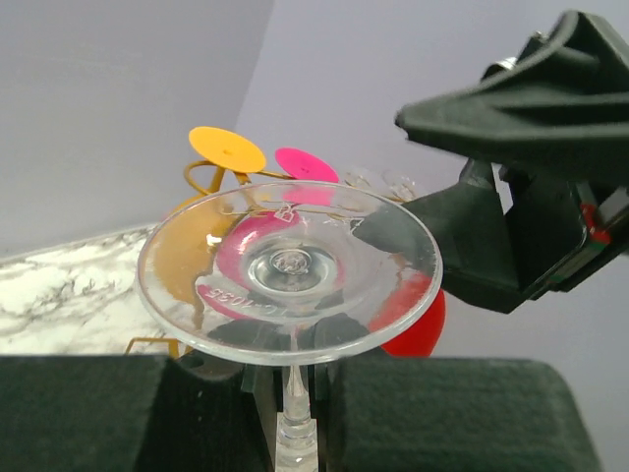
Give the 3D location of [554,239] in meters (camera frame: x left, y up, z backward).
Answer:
(-0.097, 0.001, -0.157)

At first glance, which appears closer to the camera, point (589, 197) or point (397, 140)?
point (589, 197)

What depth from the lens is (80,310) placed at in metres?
0.549

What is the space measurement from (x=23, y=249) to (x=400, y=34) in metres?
0.662

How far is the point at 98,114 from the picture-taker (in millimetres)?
560

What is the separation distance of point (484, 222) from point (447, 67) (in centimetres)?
44.4

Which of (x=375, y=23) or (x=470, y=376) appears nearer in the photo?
(x=470, y=376)

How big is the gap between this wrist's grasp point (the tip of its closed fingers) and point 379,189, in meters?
0.330

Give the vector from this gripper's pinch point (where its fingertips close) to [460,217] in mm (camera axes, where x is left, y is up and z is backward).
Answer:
(-74, 30, -33)

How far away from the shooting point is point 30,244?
59.8 cm

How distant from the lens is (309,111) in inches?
27.43

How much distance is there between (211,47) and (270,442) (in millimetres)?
694

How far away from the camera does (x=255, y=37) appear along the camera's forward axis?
0.698 m

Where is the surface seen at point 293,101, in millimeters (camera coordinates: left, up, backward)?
(45, 256, -710)

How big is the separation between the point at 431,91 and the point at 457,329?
0.378 meters

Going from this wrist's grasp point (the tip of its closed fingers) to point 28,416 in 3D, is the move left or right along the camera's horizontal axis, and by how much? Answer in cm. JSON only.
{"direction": "left", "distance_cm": 1.7}

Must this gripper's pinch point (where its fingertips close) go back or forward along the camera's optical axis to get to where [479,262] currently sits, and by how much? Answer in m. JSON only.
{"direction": "forward", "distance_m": 0.020}

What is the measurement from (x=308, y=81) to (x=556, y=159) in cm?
62.9

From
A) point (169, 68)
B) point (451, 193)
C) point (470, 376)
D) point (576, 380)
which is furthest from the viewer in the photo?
point (169, 68)

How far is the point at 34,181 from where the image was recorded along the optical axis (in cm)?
54.7

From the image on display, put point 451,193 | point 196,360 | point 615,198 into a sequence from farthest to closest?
point 451,193 → point 615,198 → point 196,360

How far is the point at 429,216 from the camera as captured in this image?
0.178m

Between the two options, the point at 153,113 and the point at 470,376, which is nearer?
the point at 470,376

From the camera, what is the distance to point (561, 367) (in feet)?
1.828

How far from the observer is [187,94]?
660 mm

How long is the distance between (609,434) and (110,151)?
0.860 meters

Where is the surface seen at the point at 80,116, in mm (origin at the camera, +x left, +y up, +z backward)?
(337, 176, -541)
